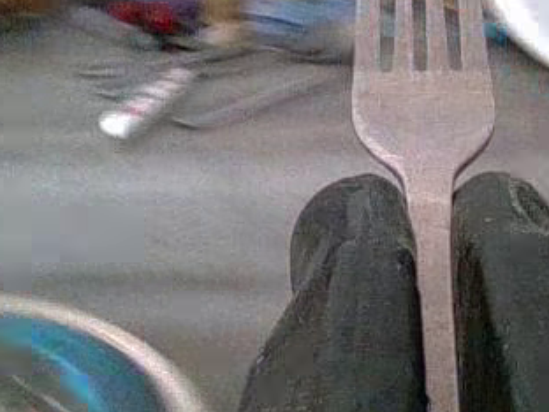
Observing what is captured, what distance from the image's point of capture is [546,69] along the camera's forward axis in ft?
1.481

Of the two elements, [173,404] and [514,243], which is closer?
[514,243]

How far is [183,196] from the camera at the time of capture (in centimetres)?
30.9

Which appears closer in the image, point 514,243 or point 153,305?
point 514,243

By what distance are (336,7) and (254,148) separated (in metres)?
0.208

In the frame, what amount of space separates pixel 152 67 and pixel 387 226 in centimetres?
37.6

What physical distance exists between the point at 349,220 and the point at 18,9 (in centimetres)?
44.9

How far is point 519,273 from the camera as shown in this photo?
0.069 meters

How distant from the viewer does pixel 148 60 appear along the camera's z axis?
1.467 ft

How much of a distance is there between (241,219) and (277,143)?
0.233 feet

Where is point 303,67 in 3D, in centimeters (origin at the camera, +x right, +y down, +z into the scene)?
(1.8, -8.6, 44.3)

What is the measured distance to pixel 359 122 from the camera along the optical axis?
118 millimetres

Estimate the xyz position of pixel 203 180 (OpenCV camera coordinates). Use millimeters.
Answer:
(-31, -12, 321)

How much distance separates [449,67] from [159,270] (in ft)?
0.541

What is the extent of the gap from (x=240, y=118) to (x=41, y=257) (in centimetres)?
14.0

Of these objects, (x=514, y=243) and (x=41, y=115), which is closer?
(x=514, y=243)

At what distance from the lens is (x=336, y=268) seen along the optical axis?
2.90 inches

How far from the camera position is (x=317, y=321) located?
68 mm

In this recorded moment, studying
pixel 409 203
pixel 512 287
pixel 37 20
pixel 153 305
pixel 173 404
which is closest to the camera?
pixel 512 287

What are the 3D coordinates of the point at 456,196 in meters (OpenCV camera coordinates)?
(0.026, -0.001, 0.101)

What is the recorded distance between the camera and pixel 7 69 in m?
0.435

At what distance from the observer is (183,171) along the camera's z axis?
0.327 m

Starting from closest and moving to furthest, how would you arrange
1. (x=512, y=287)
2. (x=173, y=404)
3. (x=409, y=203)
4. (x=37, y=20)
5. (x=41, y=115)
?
(x=512, y=287), (x=409, y=203), (x=173, y=404), (x=41, y=115), (x=37, y=20)
